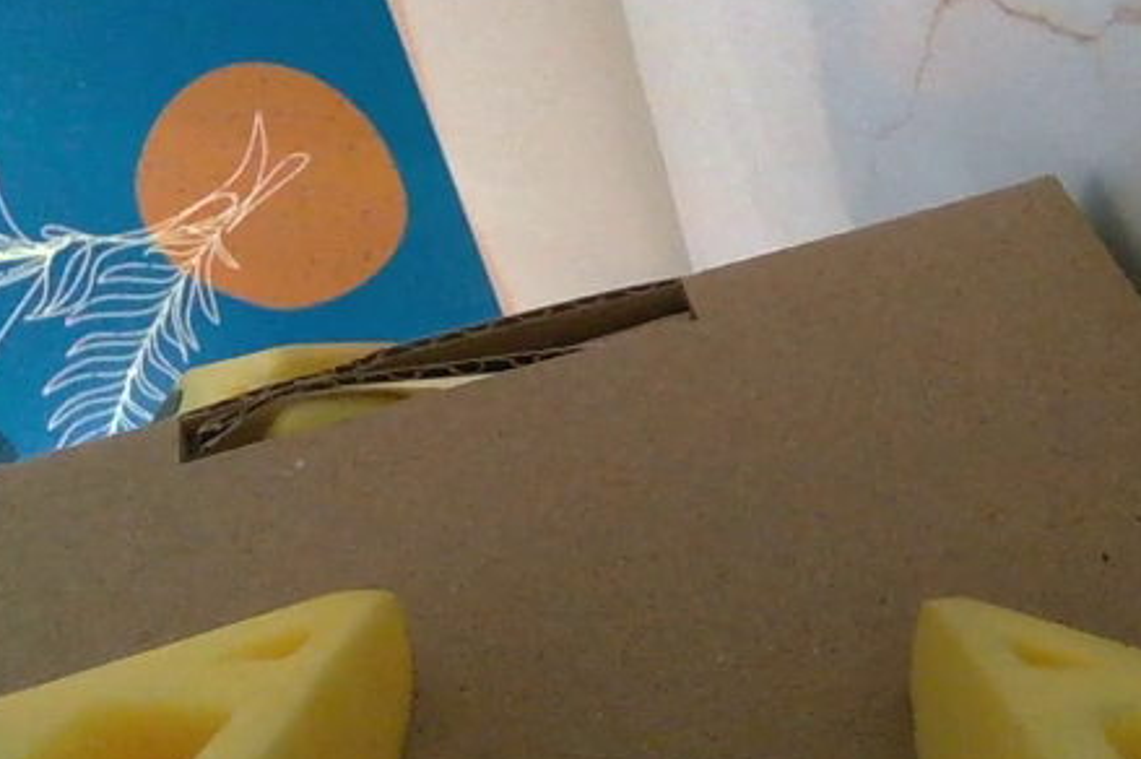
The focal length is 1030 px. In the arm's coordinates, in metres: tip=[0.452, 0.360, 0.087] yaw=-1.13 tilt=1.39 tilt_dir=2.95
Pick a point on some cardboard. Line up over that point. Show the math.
Cardboard: at (661, 541)
Going straight down, the gripper lands at: (656, 640)
Gap right in the picture ≈ -0.008 m
Gap up in the picture ≈ -0.010 m (measured parallel to the ground, though from here the point appears above the landing spot)
Picture right, in the arm's axes = (cos(yaw), sin(yaw)) = (cos(-1.13), sin(-1.13)) = (0.427, -0.904)
Picture up, in the arm's axes = (-sin(yaw), cos(yaw)) = (0.904, 0.427)
Move = gap right × picture right + gap up × picture up = -0.008 × (0.427, -0.904) + (-0.010) × (0.904, 0.427) = (-0.012, 0.003) m
Target = tip + move = (0.452, 0.360) + (-0.012, 0.003) = (0.440, 0.363) m
Distance to move = √((-0.012)² + 0.003²) = 0.012 m
Lined up before the move (within 0.02 m)? 0.012 < 0.02, so yes
